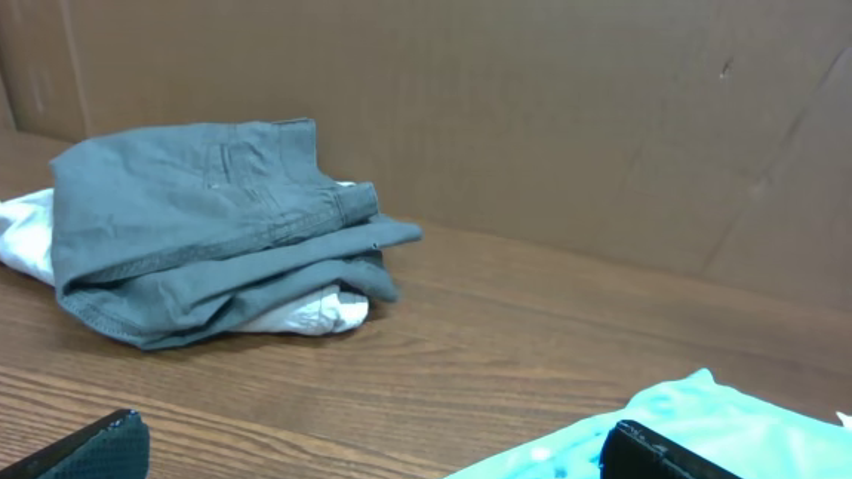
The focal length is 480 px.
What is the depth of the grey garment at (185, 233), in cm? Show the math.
True span: about 25.4 cm
Endpoints: (52, 251), (377, 209)
Span in the image = sqrt((377 - 52)^2 + (251 - 209)^2) = 328 px
Distance from the camera = focal length * true span / span in the image = 480 * 25.4 / 328 = 37.2 cm
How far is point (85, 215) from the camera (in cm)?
35.1
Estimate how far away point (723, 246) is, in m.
0.587
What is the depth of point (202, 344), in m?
0.350
